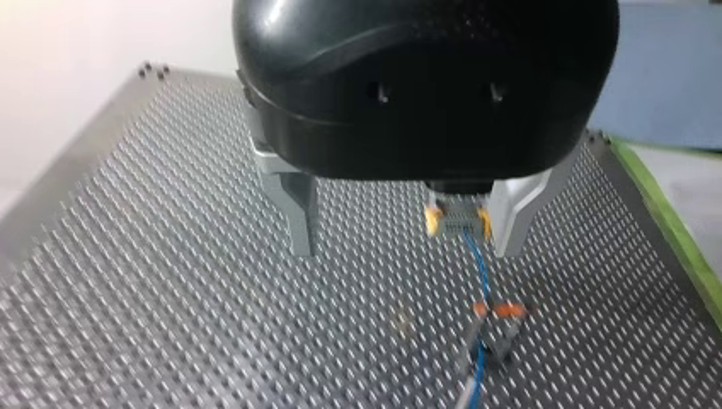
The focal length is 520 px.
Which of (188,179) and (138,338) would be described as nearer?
(138,338)

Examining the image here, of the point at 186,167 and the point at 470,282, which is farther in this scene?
the point at 186,167

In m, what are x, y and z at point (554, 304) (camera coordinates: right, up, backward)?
(0.205, -0.091, -0.568)

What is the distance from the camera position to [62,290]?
0.483 meters

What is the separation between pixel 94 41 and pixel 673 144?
1333mm

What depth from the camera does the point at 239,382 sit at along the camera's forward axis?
0.436 m

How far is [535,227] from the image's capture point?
677 millimetres

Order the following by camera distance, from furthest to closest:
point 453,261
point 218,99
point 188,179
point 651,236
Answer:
point 218,99, point 651,236, point 188,179, point 453,261

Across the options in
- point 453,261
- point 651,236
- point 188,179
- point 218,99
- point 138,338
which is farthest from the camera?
point 218,99

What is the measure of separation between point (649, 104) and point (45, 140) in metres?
1.559

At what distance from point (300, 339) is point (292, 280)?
3.07 inches

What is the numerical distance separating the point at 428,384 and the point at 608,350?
0.660 ft

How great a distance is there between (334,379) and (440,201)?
0.198m

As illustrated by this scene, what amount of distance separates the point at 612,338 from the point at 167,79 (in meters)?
0.752

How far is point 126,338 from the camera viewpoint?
1.488 feet

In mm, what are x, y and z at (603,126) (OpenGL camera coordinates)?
(444, 176, -975)

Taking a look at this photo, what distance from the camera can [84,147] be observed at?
66.7 cm

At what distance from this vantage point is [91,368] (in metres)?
0.425

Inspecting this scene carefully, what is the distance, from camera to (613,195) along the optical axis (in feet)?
2.538

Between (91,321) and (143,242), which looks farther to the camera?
(143,242)

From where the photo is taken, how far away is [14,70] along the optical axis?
1.362 m

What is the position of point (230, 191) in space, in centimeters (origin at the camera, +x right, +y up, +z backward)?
(-16.9, 3.6, -64.2)

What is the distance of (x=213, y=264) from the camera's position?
21.21 inches
